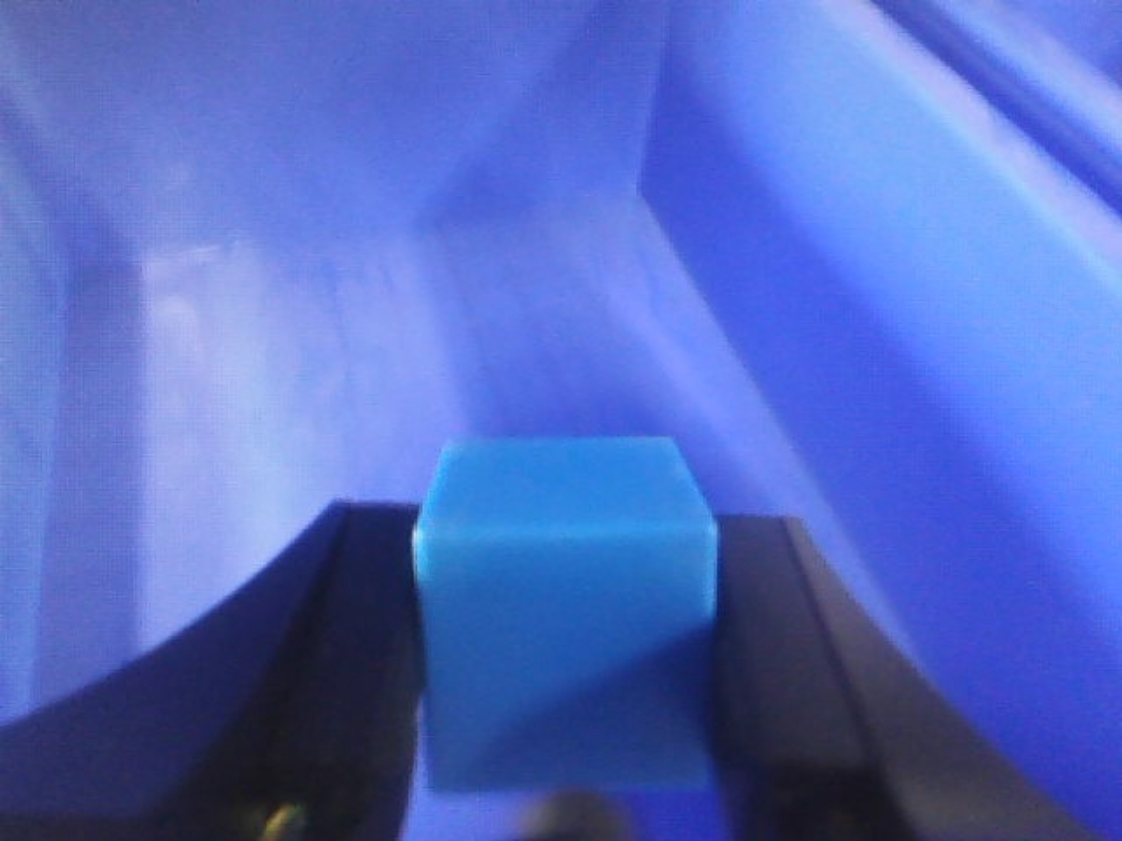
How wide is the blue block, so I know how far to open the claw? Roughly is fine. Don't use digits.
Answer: thirty-one millimetres
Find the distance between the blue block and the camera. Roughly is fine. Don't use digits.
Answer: ninety-one millimetres
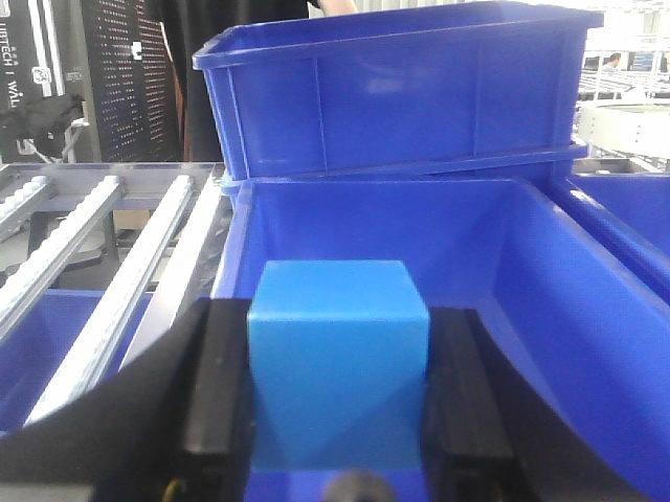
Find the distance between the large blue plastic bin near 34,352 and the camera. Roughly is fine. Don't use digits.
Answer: nine hundred eighty-four millimetres
